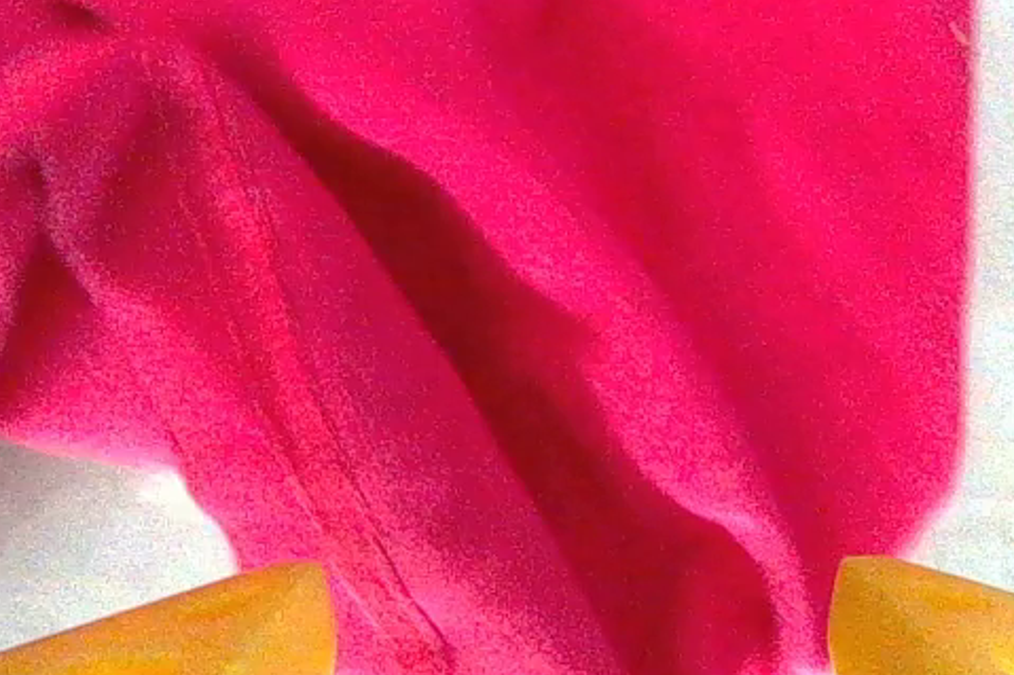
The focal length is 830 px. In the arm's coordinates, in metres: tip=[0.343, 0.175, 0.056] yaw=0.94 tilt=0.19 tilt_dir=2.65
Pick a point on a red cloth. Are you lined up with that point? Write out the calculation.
Red cloth: pixel (451, 170)
Where the gripper would land: (583, 469)
Gap right in the image ≈ -0.017 m
Gap up in the image ≈ 0.045 m
Image right, in the arm's axes = (cos(yaw), sin(yaw)) = (cos(0.94), sin(0.94)) = (0.590, 0.808)
Image up, in the arm's axes = (-sin(yaw), cos(yaw)) = (-0.808, 0.590)
Move = gap right · image right + gap up · image up = -0.017 · (0.590, 0.808) + 0.045 · (-0.808, 0.590) = (-0.046, 0.013) m
Target = tip + move = (0.343, 0.175) + (-0.046, 0.013) = (0.297, 0.188) m
Length of the move = √((-0.046)² + 0.013²) = 0.048 m
Lined up (within 0.02 m)? 0.048 ≥ 0.02, so no
